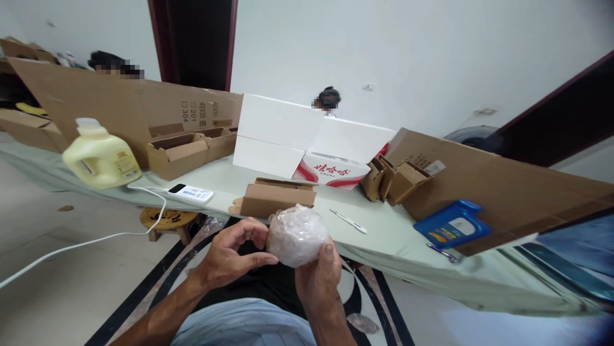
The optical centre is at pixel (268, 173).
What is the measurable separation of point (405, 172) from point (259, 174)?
0.721m

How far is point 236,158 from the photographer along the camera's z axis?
81.2 cm

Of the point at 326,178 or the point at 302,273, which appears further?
the point at 326,178

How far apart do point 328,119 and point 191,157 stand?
2.058 ft

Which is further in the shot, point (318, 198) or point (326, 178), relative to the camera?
point (326, 178)

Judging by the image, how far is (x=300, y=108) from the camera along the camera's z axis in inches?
24.25

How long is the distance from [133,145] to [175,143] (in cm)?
14.4

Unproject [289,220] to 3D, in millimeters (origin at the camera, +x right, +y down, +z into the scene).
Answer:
(32, 96, 235)

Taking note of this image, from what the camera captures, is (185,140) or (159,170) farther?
(185,140)

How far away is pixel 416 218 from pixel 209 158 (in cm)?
105.6

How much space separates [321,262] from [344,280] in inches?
36.79

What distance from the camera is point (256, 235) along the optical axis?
26.0 centimetres

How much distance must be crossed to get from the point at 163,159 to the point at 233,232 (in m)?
0.489

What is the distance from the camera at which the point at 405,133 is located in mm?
1005

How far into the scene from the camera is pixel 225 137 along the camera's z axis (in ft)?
2.596

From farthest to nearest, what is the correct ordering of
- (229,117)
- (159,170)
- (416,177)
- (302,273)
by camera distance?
(229,117) → (416,177) → (159,170) → (302,273)

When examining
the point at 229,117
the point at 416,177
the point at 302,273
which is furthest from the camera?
the point at 229,117

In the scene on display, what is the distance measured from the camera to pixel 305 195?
0.442 metres

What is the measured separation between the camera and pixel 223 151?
34.86 inches

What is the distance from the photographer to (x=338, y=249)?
63.5 centimetres

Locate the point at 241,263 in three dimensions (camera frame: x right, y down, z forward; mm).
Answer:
(-37, 161, 205)

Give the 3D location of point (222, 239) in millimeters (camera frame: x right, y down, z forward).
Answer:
(-65, 123, 214)

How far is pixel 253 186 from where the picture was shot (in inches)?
16.76
